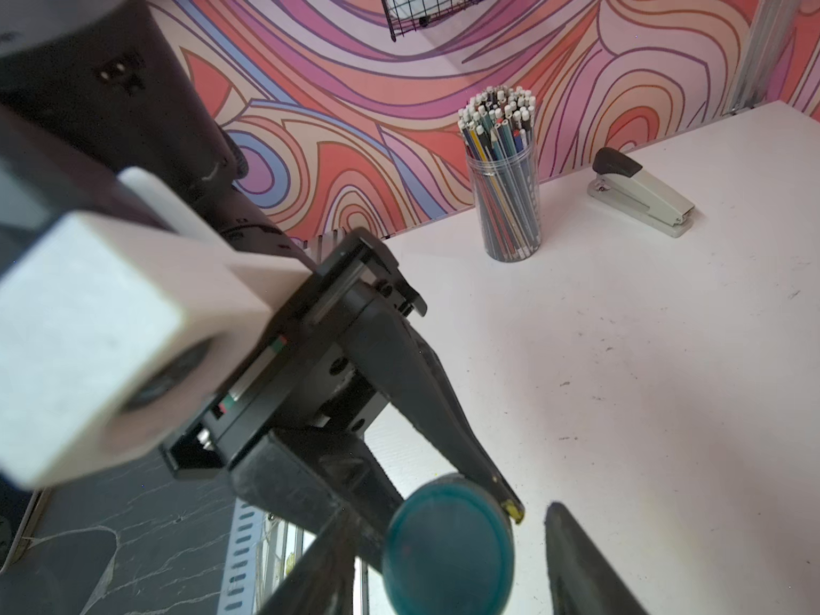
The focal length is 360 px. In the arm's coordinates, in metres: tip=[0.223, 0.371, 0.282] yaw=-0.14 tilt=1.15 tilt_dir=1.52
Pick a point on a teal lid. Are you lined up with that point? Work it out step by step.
Teal lid: pixel (446, 563)
Going straight down, the gripper lands at: (455, 524)
Gap right in the image ≈ -0.001 m
Gap up in the image ≈ -0.008 m
Image right, in the arm's axes = (cos(yaw), sin(yaw)) = (cos(-0.14), sin(-0.14)) = (0.990, -0.140)
Image up, in the arm's axes = (-sin(yaw), cos(yaw)) = (0.140, 0.990)
Move = gap right × image right + gap up × image up = -0.001 × (0.990, -0.140) + (-0.008) × (0.140, 0.990) = (-0.002, -0.008) m
Goal = tip + move = (0.223, 0.371) + (-0.002, -0.008) = (0.221, 0.363) m
Distance to move = √((-0.002)² + (-0.008)²) = 0.008 m
Lined up (within 0.02 m)? 0.008 < 0.02, so yes
